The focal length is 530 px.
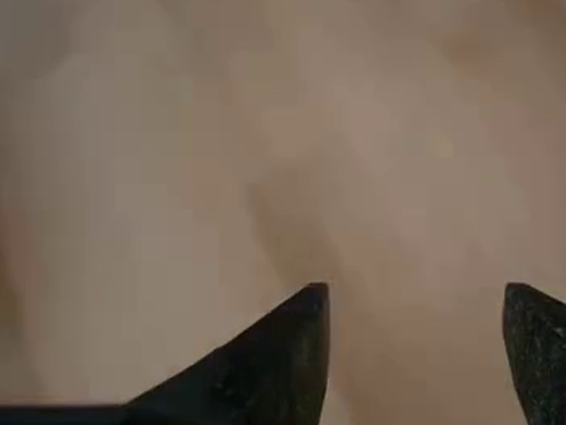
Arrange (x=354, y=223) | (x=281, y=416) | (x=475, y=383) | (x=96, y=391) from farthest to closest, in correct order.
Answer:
(x=96, y=391), (x=354, y=223), (x=475, y=383), (x=281, y=416)

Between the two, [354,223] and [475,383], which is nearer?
[475,383]

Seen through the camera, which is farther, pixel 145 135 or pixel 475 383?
pixel 145 135

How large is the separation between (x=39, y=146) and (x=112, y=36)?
0.06 m

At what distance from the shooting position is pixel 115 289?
0.22 meters

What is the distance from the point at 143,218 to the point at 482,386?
0.479 feet

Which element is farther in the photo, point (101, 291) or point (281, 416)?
point (101, 291)

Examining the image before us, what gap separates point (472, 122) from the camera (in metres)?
0.18

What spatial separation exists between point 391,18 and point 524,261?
10.8 centimetres

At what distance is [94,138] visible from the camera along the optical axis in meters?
0.24

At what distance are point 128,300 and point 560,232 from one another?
0.16m

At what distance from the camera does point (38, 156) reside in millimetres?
254

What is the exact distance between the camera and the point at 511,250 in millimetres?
168

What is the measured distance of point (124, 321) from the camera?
0.713ft

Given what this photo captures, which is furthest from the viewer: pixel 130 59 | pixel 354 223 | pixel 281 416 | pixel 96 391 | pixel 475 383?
pixel 130 59

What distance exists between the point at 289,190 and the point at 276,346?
5.11 inches

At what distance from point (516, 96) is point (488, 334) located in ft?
0.28

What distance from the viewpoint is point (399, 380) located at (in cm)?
17.2

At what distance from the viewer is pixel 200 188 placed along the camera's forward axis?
0.22 m

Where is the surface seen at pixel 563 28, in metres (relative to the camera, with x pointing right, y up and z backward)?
(0.102, 0.068, -0.177)

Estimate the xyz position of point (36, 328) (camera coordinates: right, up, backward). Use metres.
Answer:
(-0.098, -0.047, -0.232)

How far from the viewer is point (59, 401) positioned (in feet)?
0.72

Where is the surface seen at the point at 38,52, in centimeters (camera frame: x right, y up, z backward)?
(-11.2, 7.4, -26.9)
